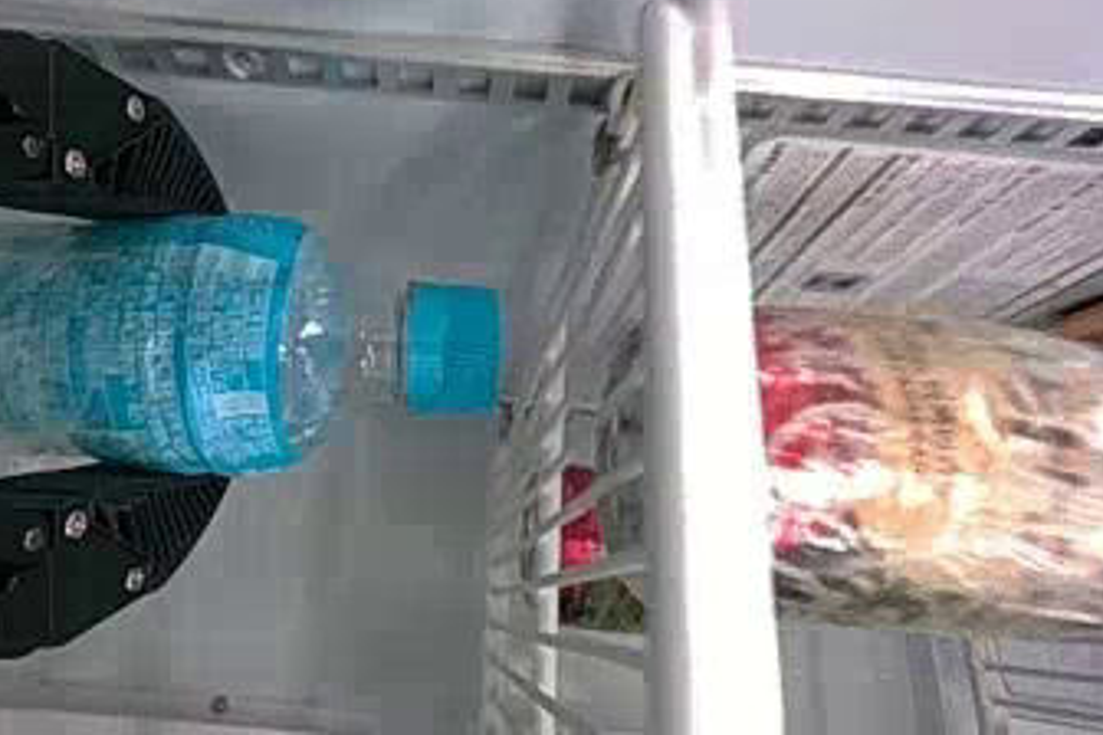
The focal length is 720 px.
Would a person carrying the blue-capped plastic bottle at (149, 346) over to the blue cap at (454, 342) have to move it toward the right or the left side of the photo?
right
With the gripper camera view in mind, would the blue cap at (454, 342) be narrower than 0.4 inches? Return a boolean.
false
